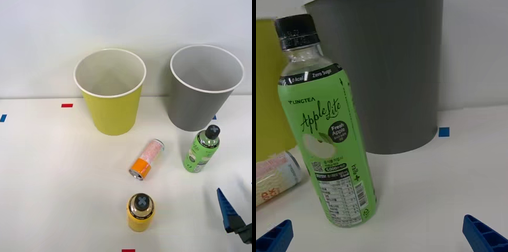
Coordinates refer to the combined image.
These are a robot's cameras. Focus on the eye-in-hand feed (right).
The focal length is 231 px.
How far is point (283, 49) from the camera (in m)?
0.180
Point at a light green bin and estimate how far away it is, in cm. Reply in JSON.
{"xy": [259, 89], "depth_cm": 38.9}
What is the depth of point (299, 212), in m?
0.295
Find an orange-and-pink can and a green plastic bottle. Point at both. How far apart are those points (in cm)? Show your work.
Orange-and-pink can: pixel (264, 182), depth ≈ 30.5 cm
Green plastic bottle: pixel (326, 131), depth ≈ 19.5 cm
Difference in the image plane ≈ 12.0 cm
Depth difference = 30.5 − 19.5 = 11.0 cm
Straight-line distance = √(difference in the image plane² + depth difference²) = √(12.0² + 11.0²) = 16.3 cm
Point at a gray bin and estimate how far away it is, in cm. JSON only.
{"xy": [388, 63], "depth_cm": 29.4}
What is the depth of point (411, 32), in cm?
28.0
